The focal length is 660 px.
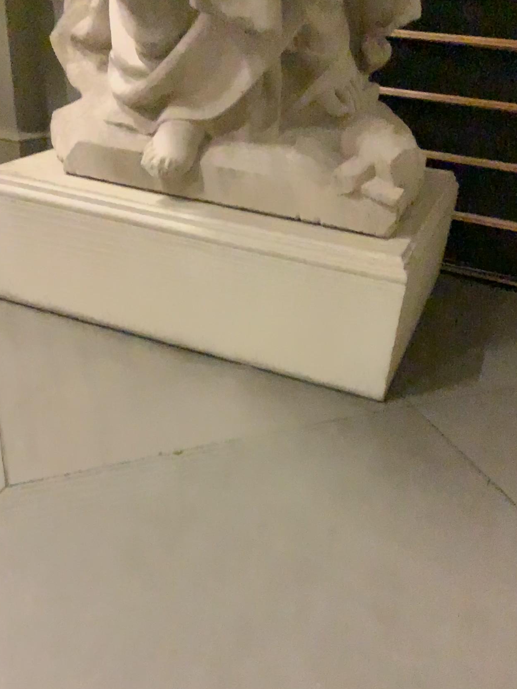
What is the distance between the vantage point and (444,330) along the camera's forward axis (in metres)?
2.65

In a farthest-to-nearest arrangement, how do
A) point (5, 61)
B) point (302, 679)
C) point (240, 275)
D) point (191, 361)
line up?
point (5, 61) → point (191, 361) → point (240, 275) → point (302, 679)

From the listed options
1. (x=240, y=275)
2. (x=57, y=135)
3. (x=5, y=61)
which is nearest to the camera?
(x=240, y=275)

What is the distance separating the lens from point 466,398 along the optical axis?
2.21 m

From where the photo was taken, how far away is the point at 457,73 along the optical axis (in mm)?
3012

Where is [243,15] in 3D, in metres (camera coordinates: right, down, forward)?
(-0.04, -0.84, 1.69)

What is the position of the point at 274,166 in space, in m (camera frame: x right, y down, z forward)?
(0.05, -0.57, 2.11)

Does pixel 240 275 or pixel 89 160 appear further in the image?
pixel 89 160

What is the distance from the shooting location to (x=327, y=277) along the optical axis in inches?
80.8

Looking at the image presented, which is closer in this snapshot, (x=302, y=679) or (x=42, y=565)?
(x=302, y=679)

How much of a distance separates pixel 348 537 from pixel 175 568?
43cm

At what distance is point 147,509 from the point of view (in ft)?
5.37

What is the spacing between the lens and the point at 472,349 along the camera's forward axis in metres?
2.52

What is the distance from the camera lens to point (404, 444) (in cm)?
196

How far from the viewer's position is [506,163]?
3020 mm

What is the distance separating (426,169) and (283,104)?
0.79 meters

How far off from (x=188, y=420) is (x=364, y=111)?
1.18 meters

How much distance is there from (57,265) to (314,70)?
1140mm

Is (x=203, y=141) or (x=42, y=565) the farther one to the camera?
(x=203, y=141)

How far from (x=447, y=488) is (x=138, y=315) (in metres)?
1.23

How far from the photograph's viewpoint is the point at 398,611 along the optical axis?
1425 millimetres

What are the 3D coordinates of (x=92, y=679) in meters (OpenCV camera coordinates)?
(-0.31, 0.63, 1.23)

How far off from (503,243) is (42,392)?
2.24 meters
